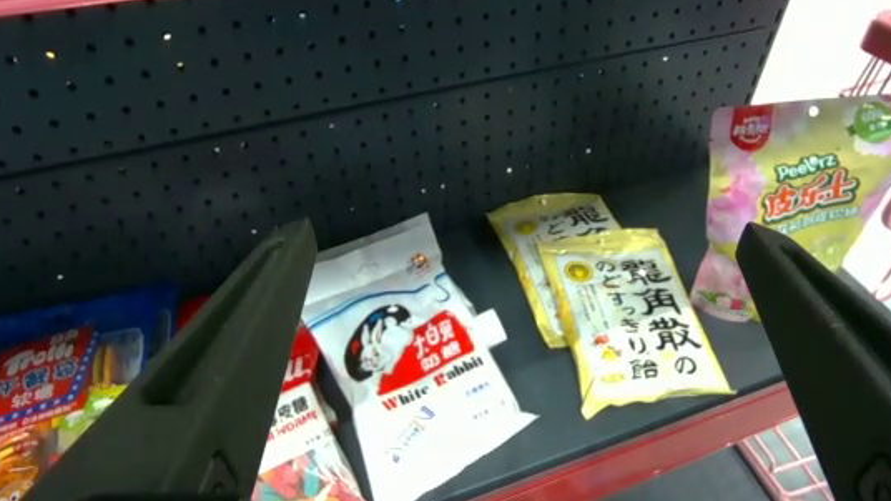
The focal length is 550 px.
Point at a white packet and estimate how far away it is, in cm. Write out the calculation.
Location: (388, 315)
Endpoints: (340, 247), (459, 470)
Size in the image = sqrt((459 - 340)^2 + (470 - 247)^2) = 253 px
Real size ≈ 22.3 cm
Depth = focal length * real size / size in the image = 550 * 22.3 / 253 = 48.5 cm
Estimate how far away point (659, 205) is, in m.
0.627
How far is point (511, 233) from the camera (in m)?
0.576
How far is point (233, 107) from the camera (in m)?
0.445
